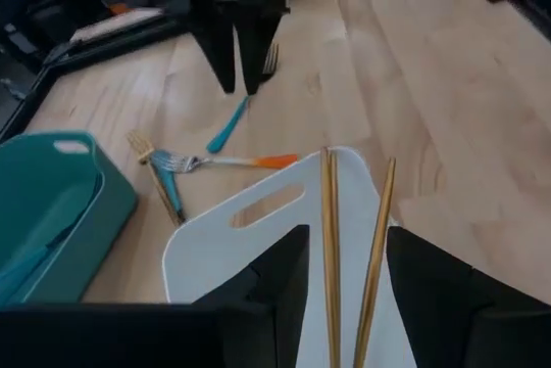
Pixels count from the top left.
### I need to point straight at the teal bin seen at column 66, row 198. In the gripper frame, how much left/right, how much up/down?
Shift 31.3 centimeters left and 8.9 centimeters down.

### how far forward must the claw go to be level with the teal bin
25.9 centimeters ahead.

